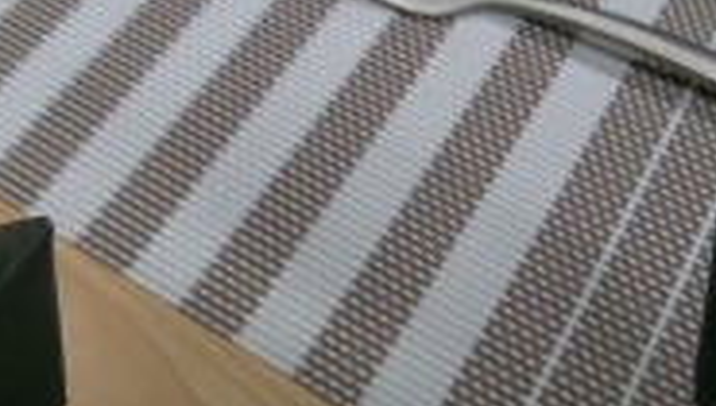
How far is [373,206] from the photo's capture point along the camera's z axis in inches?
5.97

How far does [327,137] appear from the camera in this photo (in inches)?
6.22

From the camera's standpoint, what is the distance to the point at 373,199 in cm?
15.3

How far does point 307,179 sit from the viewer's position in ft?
0.50

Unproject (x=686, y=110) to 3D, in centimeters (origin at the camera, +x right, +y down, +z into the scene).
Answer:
(6.2, -1.8, 16.3)

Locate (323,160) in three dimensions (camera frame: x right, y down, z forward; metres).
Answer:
(-0.007, -0.008, 0.156)

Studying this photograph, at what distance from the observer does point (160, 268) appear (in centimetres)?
14.5

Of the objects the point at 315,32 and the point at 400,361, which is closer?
the point at 400,361

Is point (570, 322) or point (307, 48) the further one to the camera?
point (307, 48)

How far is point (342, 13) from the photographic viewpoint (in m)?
0.17

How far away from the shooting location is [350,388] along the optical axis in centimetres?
13.7

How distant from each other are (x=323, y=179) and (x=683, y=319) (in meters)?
0.07

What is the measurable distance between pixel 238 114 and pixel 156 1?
33 mm

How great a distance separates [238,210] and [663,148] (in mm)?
79

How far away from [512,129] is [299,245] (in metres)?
0.05

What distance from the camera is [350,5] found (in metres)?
0.17

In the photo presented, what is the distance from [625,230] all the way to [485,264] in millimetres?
26

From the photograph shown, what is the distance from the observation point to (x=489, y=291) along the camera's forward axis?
0.14 meters

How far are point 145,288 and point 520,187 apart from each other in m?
0.07

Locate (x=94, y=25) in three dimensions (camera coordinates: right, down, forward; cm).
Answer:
(-5.4, -3.6, 16.8)

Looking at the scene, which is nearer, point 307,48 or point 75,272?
point 75,272
